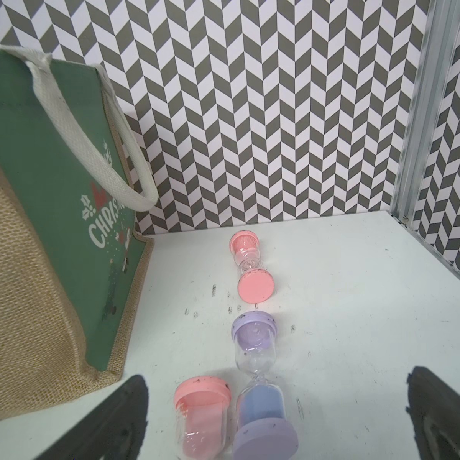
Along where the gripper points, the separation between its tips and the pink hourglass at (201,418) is 5.1cm.
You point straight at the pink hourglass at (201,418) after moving 4.1cm to the left and 10.9cm down.
